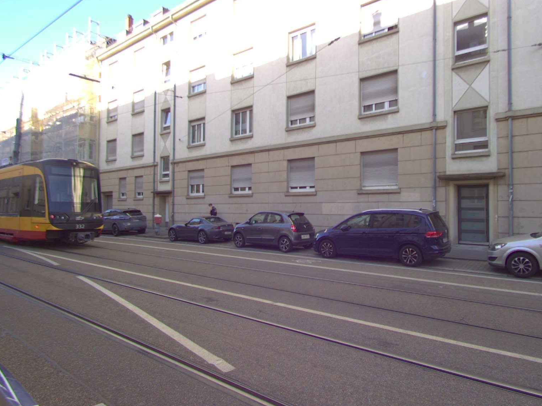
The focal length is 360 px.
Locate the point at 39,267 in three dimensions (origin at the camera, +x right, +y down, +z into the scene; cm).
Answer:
(-604, 163, 960)

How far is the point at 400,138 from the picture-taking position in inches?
564

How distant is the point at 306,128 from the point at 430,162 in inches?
245

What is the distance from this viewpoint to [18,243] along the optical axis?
47.2 ft

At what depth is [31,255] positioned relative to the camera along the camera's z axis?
12.0 metres

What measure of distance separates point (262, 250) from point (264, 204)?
17.0 feet

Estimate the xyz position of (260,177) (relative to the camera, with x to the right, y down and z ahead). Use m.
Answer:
(-0.55, -1.34, 19.33)

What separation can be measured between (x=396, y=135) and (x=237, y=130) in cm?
1001

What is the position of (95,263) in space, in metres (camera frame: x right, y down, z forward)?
(-4.87, 1.65, 10.17)

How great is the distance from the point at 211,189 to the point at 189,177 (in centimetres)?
253

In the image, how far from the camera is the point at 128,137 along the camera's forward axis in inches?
1127

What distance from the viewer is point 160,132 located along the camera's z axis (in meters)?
25.9

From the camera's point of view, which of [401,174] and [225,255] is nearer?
[225,255]

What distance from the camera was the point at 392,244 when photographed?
10474 millimetres

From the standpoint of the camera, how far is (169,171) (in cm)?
2493

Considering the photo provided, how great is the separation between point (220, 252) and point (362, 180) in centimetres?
689

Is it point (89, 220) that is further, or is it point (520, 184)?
point (89, 220)

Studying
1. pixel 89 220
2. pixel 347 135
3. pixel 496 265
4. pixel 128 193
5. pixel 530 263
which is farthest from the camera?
pixel 128 193

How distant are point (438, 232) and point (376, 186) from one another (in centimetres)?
564

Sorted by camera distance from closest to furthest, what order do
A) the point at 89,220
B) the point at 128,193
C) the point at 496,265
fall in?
the point at 496,265 < the point at 89,220 < the point at 128,193

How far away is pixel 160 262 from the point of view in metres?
10.3

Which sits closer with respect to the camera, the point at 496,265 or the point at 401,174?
the point at 496,265

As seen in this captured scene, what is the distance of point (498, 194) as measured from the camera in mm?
12077
